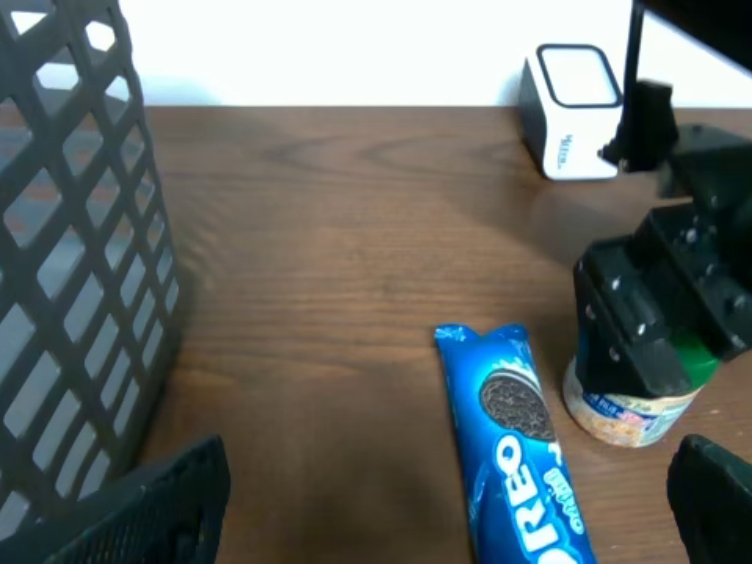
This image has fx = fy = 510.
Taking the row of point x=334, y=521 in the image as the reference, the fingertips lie above it.
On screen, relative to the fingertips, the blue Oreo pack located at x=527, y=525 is lower.
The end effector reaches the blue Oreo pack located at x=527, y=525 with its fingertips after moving 3.8 cm to the right, 13.1 cm down and 9.0 cm forward.
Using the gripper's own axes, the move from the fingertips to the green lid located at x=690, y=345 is 9.8 cm to the right, 3.9 cm down and 10.0 cm forward.
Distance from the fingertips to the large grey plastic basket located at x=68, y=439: 15.9 cm.
